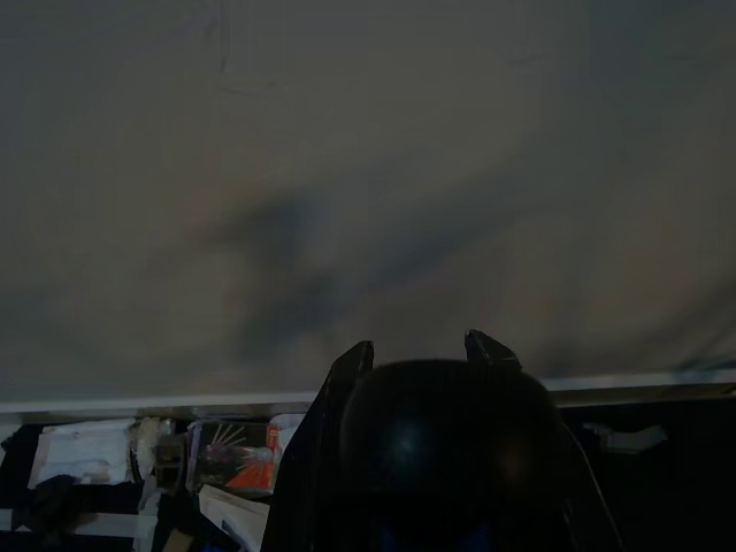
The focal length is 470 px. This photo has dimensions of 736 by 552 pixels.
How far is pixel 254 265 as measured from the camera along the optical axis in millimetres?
405

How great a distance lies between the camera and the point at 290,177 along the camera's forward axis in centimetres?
31.2

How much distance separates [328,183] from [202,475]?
57.0cm

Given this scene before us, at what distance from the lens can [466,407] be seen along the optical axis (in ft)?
0.232

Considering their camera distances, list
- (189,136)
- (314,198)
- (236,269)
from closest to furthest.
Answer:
(189,136) < (314,198) < (236,269)

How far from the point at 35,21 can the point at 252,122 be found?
10.7 centimetres

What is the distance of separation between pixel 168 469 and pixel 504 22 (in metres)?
0.759

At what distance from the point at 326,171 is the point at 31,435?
2.566 feet

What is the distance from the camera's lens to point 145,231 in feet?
1.165

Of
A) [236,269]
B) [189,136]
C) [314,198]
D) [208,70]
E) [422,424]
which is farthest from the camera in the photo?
[236,269]

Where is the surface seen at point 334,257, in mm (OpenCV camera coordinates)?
(-34, -16, 397)

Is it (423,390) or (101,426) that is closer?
(423,390)

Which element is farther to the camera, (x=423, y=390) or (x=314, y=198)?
(x=314, y=198)

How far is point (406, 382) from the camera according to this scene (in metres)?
0.076

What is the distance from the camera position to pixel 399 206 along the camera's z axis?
341 millimetres

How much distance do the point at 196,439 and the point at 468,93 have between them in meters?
0.670

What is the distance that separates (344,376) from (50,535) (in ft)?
2.793

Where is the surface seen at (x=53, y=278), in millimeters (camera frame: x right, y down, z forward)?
(-282, 3, 404)

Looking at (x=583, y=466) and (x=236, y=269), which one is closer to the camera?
(x=583, y=466)

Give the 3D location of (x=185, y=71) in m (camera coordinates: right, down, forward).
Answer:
(-0.098, -0.106, 0.239)

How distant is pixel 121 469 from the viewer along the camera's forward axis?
2.392 ft

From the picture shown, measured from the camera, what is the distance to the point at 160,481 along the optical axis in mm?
717

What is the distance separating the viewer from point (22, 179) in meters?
0.300
